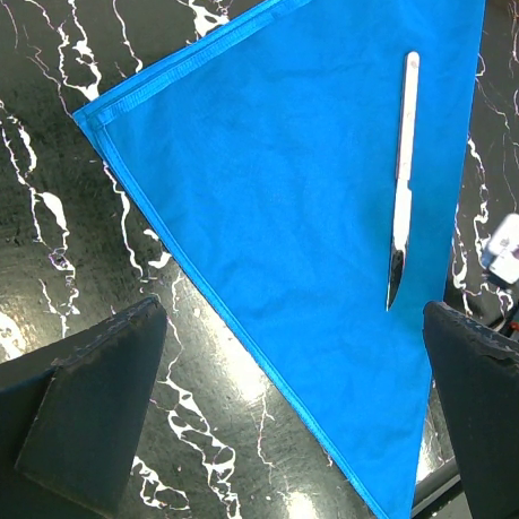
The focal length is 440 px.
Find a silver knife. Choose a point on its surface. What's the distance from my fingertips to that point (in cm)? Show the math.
Where the fingertips would meet: at (296, 309), depth: about 14.9 cm
Silver knife: at (403, 202), depth: about 40.8 cm
Ahead = object depth - fingertip depth = 40.8 - 14.9 = 25.9 cm
Right of the fingertips: about 9.5 cm
Down from the fingertips: about -6.4 cm
Distance = sqrt(ahead^2 + right^2 + down^2) = sqrt(25.9^2 + 9.5^2 + (-6.4)^2) = 28.3 cm
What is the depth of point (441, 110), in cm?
42.0
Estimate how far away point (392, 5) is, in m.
0.39
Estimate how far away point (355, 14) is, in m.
0.38
